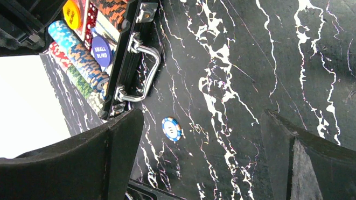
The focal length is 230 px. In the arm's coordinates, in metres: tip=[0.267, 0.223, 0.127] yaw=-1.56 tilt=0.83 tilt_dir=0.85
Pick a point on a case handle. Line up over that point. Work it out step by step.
Case handle: at (142, 76)
Going straight down, the gripper lands at: (274, 72)
Error right in the image ~ -0.217 m
Error up in the image ~ -0.047 m
Image right, in the arm's axes = (cos(yaw), sin(yaw)) = (cos(-1.56), sin(-1.56)) = (0.011, -1.000)
Image up, in the arm's axes = (-sin(yaw), cos(yaw)) = (1.000, 0.011)
Move = error right * image right + error up * image up = -0.217 * (0.011, -1.000) + (-0.047) * (1.000, 0.011) = (-0.049, 0.216) m
Goal = tip + move = (0.267, 0.223) + (-0.049, 0.216) = (0.218, 0.439) m
Length of the move = sqrt((-0.049)**2 + 0.216**2) = 0.221 m
Already lined up (within 0.02 m)? 0.221 >= 0.02, so no
